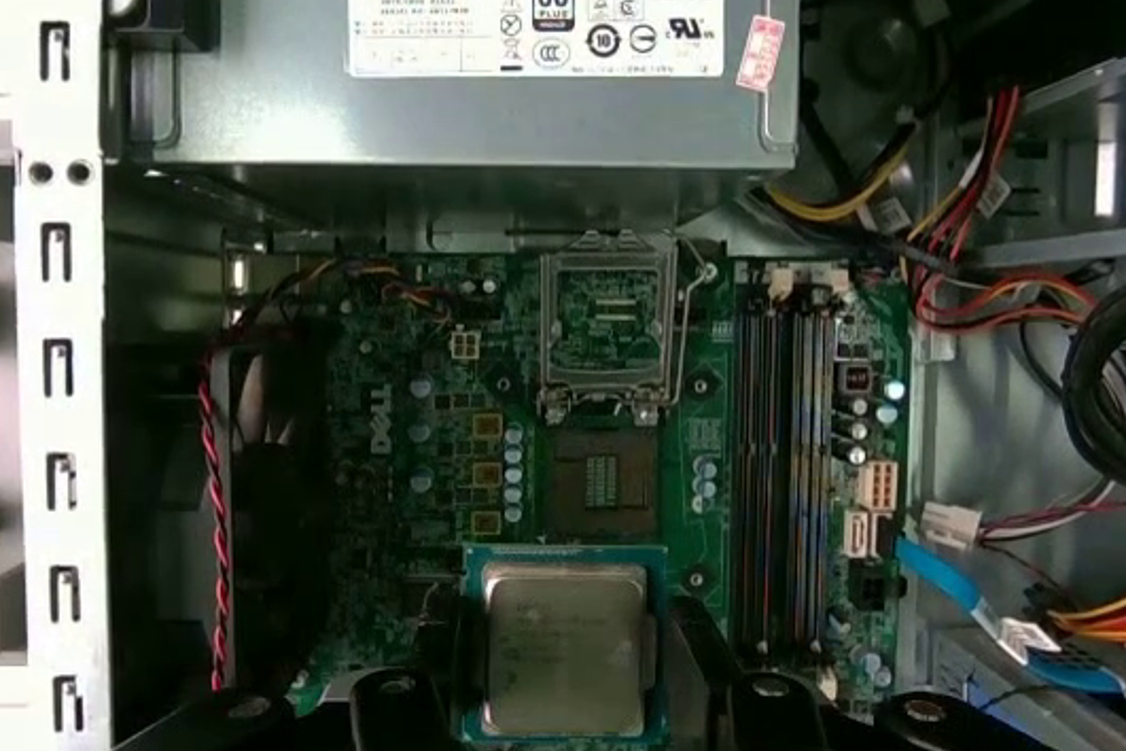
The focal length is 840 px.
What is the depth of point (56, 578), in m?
0.162
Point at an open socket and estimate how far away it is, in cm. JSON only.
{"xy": [603, 480], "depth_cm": 32.0}
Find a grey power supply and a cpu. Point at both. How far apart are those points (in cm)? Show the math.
Grey power supply: pixel (493, 5), depth: about 17.3 cm
Cpu: pixel (565, 643), depth: about 15.6 cm
Gap in the image plane: about 12.7 cm
Depth gap = 17.3 - 15.6 = 1.7 cm
Distance = sqrt(gap in the image plane^2 + depth gap^2) = sqrt(12.7^2 + 1.7^2) = 12.8 cm
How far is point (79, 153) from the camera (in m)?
0.158
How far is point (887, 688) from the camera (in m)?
0.325
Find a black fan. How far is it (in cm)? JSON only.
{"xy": [251, 493], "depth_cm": 20.7}
